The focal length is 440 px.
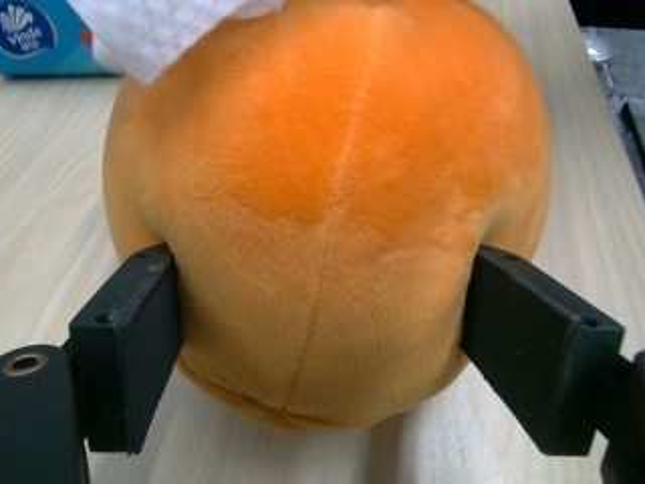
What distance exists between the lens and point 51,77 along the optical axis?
248mm

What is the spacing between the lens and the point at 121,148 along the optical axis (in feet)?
0.297

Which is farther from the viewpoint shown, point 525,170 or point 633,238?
point 633,238

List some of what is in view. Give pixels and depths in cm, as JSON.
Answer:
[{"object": "blue pack", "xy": [21, 35], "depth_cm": 22.0}, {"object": "orange plush toy", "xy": [329, 202], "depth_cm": 7.3}]

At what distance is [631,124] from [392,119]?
145.0 centimetres

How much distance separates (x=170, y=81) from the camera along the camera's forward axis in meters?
0.083

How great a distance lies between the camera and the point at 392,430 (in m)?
0.136

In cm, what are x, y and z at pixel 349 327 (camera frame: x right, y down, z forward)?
(0.4, 1.5, 7.6)

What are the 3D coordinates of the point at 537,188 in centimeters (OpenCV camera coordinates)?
(4.5, -1.1, 9.8)

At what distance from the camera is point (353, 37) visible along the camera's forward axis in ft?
0.260

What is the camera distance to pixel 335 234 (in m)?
0.073

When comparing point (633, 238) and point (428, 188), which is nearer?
point (428, 188)

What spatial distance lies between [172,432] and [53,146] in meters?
0.163

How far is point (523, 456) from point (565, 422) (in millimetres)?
75

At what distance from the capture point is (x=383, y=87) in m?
0.078

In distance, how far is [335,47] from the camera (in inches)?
3.09

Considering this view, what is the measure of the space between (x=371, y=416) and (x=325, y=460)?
52 mm

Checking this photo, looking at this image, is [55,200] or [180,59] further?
[55,200]
